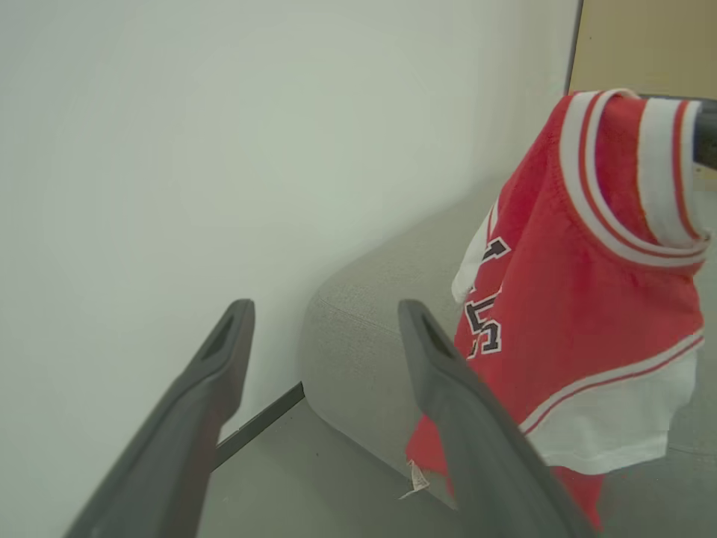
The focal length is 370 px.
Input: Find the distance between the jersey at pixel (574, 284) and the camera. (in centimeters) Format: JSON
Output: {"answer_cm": 22.8}
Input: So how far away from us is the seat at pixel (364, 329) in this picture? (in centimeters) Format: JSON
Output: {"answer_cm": 49.0}
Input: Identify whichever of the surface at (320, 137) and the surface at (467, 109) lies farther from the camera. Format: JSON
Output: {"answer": "surface at (467, 109)"}
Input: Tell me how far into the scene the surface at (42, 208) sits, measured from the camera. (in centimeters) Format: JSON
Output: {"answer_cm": 35.1}
